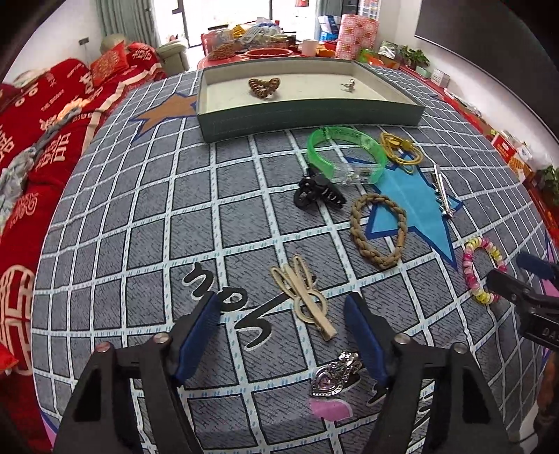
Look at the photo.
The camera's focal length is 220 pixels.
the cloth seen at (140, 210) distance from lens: 156 millimeters.
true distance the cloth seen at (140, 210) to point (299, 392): 181 millimeters.
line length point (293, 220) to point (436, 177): 156 millimeters.
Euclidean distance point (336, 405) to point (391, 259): 95 millimeters.
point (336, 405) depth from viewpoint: 90 millimeters.
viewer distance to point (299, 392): 96 millimeters.
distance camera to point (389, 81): 248 millimeters.
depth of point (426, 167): 188 millimeters.
